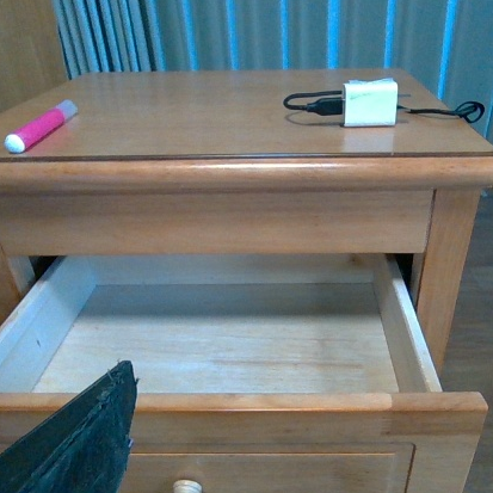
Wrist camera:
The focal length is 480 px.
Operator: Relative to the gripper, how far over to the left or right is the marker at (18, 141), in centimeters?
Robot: The horizontal offset in the image from the tool tip to the marker at (18, 141) is 22.6 centimeters left.
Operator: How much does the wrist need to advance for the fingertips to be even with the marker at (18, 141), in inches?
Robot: Along where the gripper points, the separation between its tips and the marker at (18, 141) is 12.1 inches.
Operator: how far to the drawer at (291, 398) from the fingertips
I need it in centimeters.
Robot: The straight-line distance between the gripper tips and the drawer at (291, 398) is 19.2 centimeters.
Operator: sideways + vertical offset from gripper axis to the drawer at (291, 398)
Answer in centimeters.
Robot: In the end effector's frame, pointing the fingers straight at the drawer at (291, 398) calls for a shift of 0.4 centimeters left and 14.0 centimeters down.
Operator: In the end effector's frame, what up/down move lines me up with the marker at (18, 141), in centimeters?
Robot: The up/down offset of the marker at (18, 141) from the tool axis, in the tool frame, is 3.4 centimeters down.
